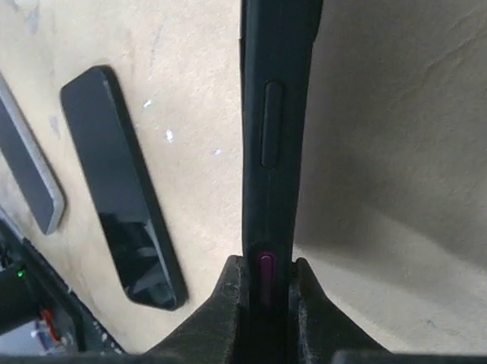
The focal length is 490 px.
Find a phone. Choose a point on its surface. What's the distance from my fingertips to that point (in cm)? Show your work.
Where the fingertips would meet: pixel (271, 265), depth ≈ 15.0 cm
Phone: pixel (101, 130), depth ≈ 27.9 cm
Forward = object depth - fingertip depth = 27.9 - 15.0 = 12.9 cm
Right of the fingertips ≈ -9.9 cm
Down from the fingertips ≈ -6.5 cm
Distance = √(forward² + right² + down²) = √(12.9² + (-9.9)² + (-6.5)²) = 17.5 cm
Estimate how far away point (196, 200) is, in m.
0.25
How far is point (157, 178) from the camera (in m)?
0.27
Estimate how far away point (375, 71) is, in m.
0.15
